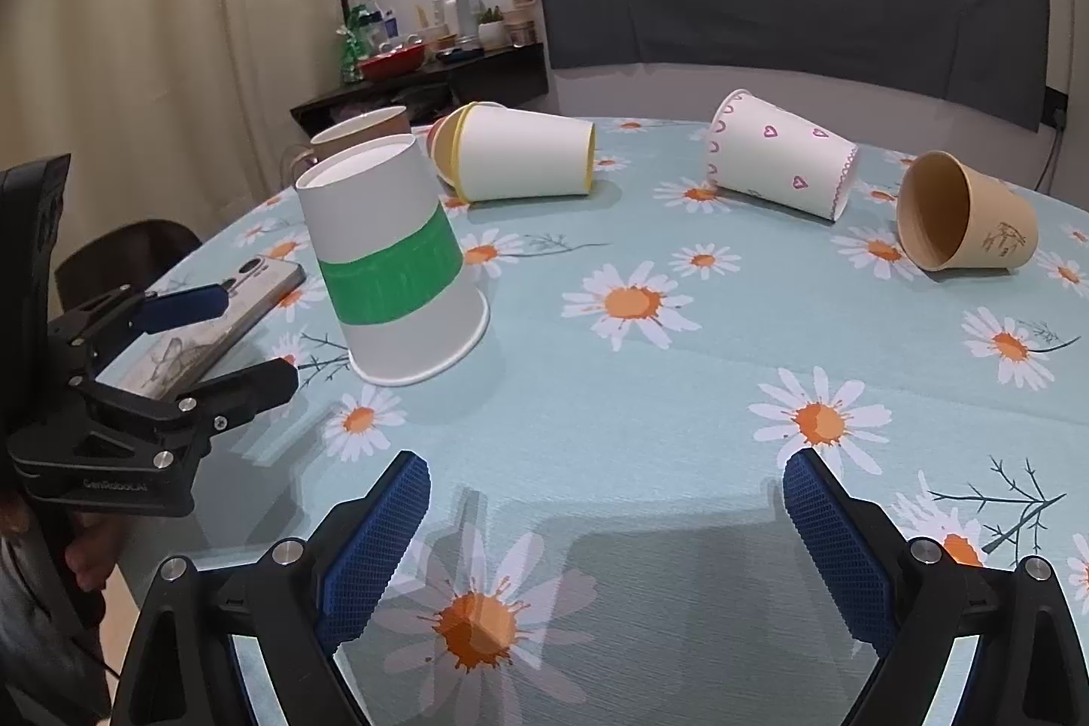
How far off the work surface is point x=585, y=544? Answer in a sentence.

Its height is 0.0 centimetres.

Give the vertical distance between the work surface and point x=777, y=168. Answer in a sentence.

Its height is 3.4 centimetres.

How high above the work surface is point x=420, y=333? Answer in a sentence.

Its height is 2.1 centimetres.

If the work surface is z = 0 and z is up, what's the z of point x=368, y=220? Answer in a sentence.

It's 7.1 centimetres up.

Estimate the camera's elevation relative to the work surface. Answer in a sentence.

The camera is at 12.8 centimetres.

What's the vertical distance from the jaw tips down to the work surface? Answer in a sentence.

The tips are 1.9 centimetres up.

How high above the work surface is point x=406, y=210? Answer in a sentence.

It's 6.9 centimetres up.

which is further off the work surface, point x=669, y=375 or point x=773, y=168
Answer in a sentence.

Point x=773, y=168 is higher.

